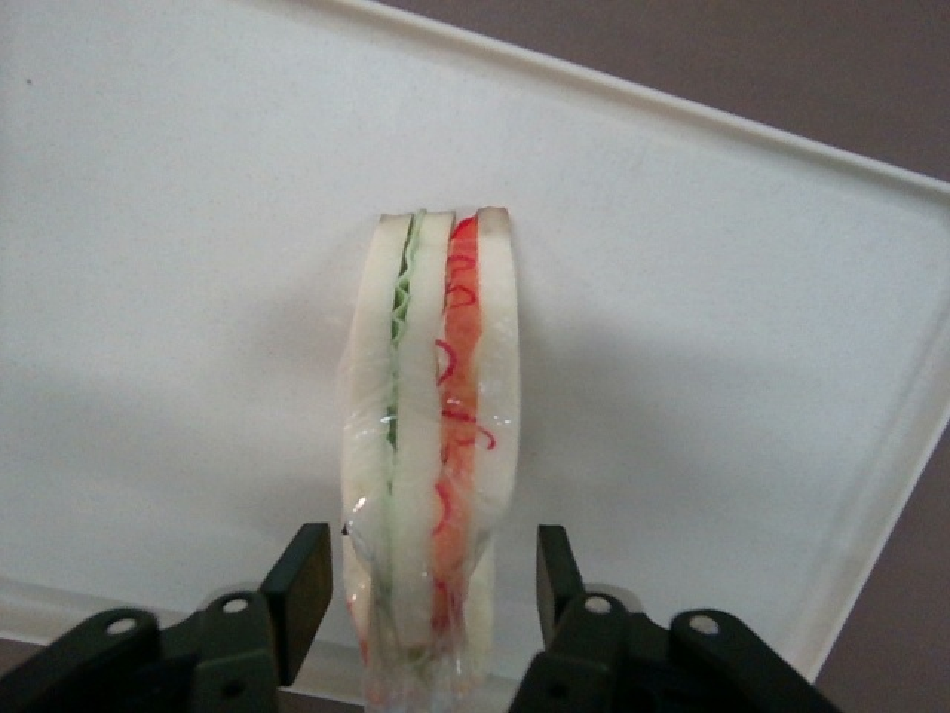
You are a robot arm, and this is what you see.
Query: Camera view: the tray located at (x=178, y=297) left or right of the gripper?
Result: Left.
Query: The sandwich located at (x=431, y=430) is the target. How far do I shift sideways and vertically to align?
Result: Left by 0.0 cm and up by 3.7 cm.
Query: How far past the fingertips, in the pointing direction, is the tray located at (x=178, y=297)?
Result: 6.0 cm.
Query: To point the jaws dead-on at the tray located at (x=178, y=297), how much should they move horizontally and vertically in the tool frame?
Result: Left by 9.8 cm and up by 6.8 cm.
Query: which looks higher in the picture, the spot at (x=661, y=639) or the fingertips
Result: The fingertips.
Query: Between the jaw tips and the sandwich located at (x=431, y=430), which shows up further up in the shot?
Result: The sandwich located at (x=431, y=430).
